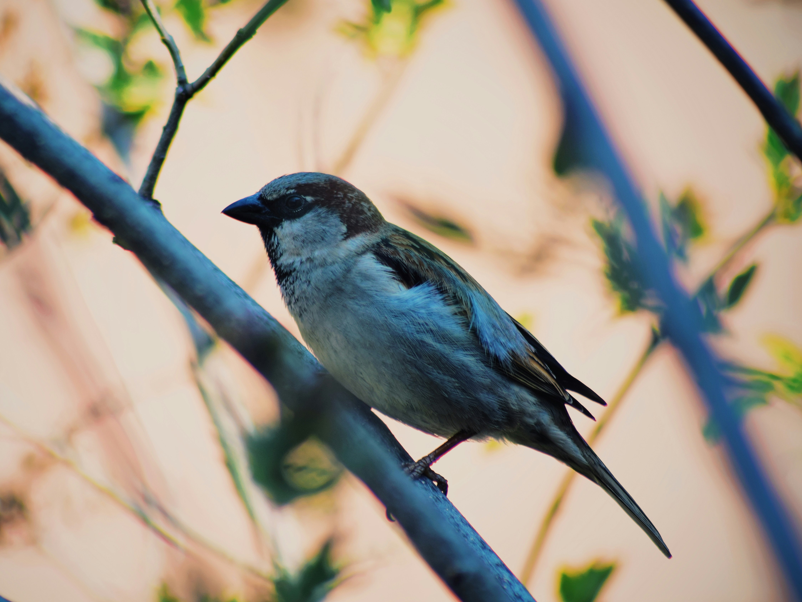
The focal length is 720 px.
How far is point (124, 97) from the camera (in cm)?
17.9
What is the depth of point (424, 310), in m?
0.181
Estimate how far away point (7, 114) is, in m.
0.106
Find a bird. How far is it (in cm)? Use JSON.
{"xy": [418, 330], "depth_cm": 17.8}
